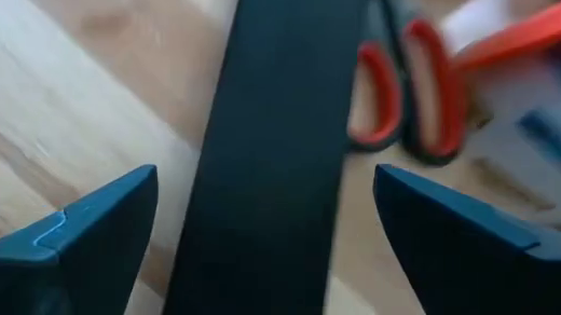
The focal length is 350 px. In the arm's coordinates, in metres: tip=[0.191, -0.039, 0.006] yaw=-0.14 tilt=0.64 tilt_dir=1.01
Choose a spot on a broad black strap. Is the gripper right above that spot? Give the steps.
Broad black strap: pixel (279, 88)
Spot straight below the gripper: (254, 182)
Error right in the picture ≈ 0.010 m
Error up in the picture ≈ 0.036 m
Picture right, in the arm's axes = (cos(yaw), sin(yaw)) = (cos(-0.14), sin(-0.14)) = (0.990, -0.140)
Picture up, in the arm's axes = (-sin(yaw), cos(yaw)) = (0.140, 0.990)
Move = error right · picture right + error up · picture up = 0.010 · (0.990, -0.140) + 0.036 · (0.140, 0.990) = (0.015, 0.034) m
Goal = tip + move = (0.191, -0.039) + (0.015, 0.034) = (0.206, -0.005) m
Distance to move = √(0.015² + 0.034²) = 0.037 m
Lined up (within 0.02 m)? 0.037 ≥ 0.02, so no
